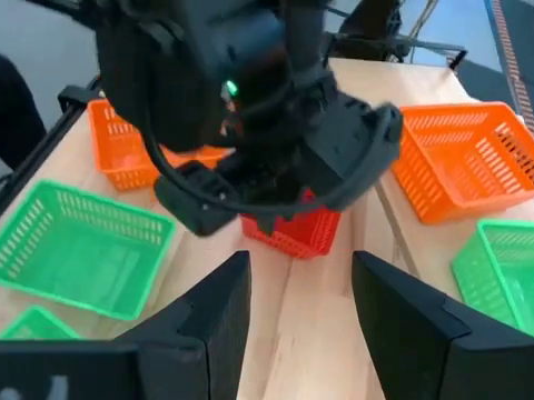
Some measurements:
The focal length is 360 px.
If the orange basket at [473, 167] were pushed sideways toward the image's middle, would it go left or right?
Left.

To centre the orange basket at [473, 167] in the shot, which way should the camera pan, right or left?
Right.

